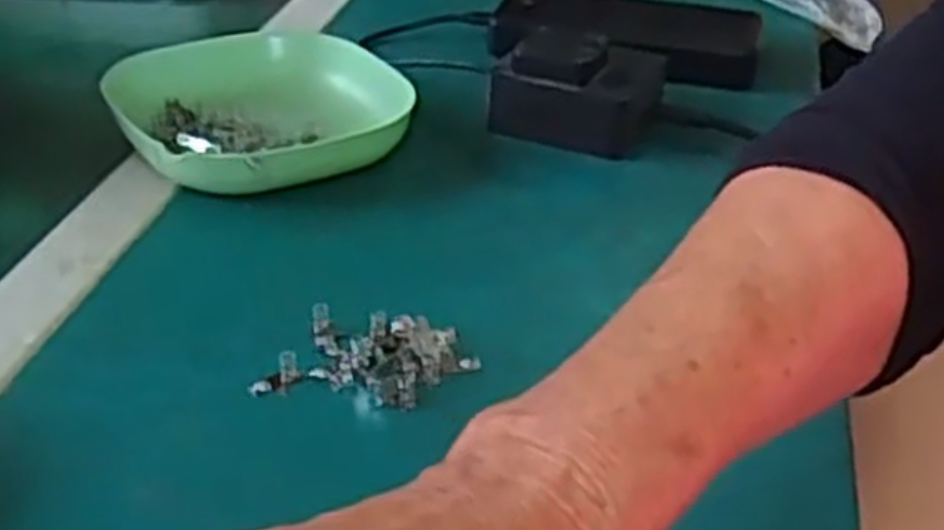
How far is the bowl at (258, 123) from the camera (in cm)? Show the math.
Edge pixels: (121, 133), (413, 85)
Actual size ≈ 14.9 cm
Size in pixels = √((413 − 121)² + (133 − 85)²) = 296 px
Focal length ≈ 1180 px
Distance = focal length × actual size / size in pixels = 1180 × 14.9 / 296 = 59.4 cm
